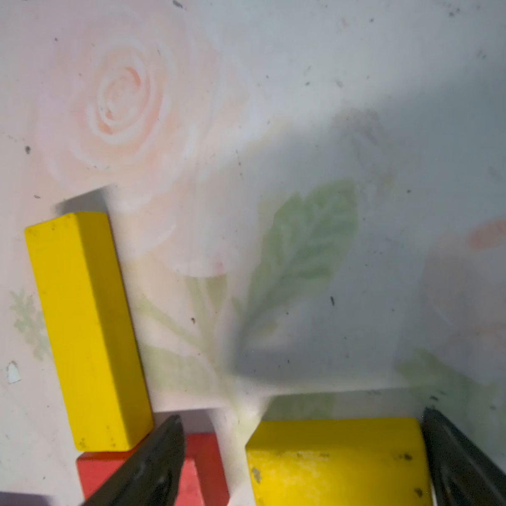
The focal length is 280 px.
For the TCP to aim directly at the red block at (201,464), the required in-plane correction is 4 centimeters to the left and 2 centimeters down.
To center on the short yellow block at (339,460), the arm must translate right.
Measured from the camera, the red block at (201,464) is 11 centimeters away.
